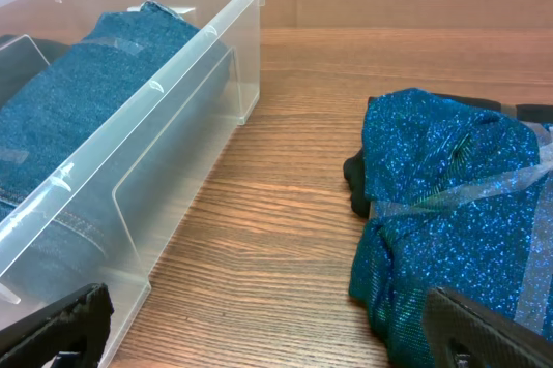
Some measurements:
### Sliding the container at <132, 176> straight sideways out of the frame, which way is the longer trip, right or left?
Right.

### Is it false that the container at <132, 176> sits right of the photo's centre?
Yes.

